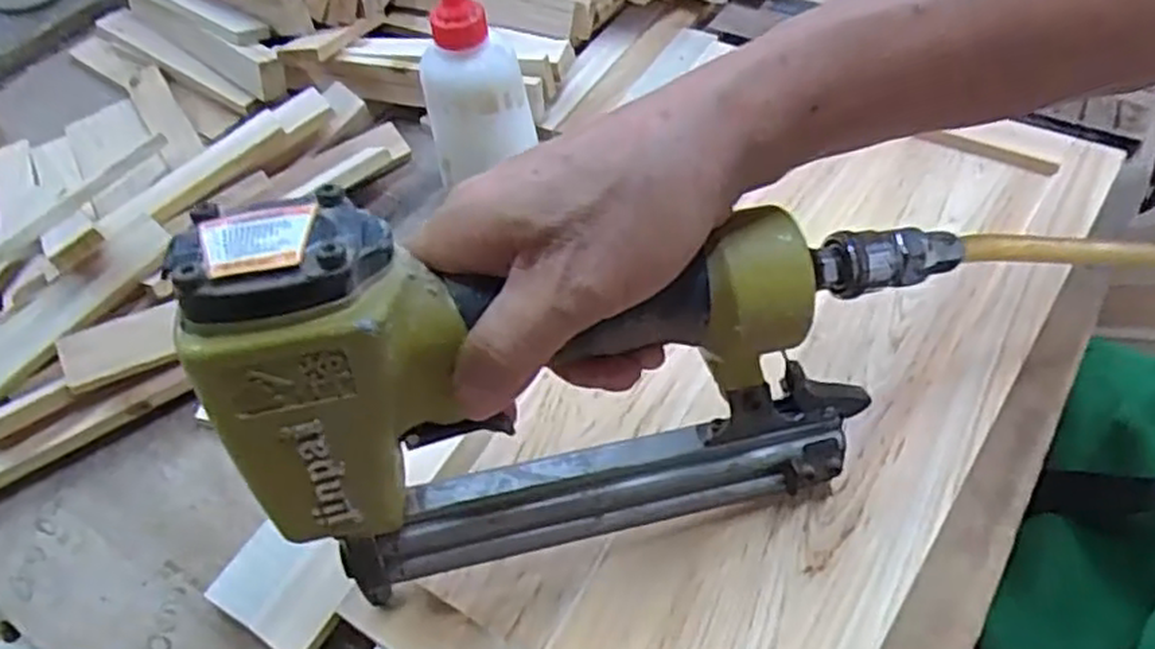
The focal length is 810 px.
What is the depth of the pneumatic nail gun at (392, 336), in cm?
28.3
